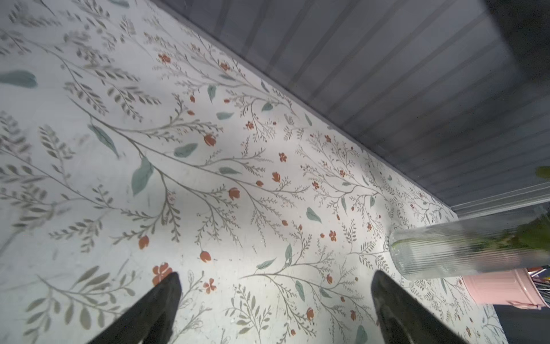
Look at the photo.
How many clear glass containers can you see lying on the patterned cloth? There is one clear glass container.
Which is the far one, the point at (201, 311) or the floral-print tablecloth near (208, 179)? the floral-print tablecloth near (208, 179)
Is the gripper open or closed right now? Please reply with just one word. Open
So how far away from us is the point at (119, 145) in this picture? roughly 19.4 cm
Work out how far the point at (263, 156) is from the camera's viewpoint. roughly 29.1 cm
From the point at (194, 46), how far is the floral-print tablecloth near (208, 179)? roughly 21.4 cm
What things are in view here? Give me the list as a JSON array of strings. ["floral tablecloth", "clear glass vase", "green leaves", "pink object", "grey ridged surface", "dark gripper fingers"]
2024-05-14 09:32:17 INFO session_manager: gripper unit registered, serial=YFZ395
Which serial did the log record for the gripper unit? The log recorded the serial YFZ395.
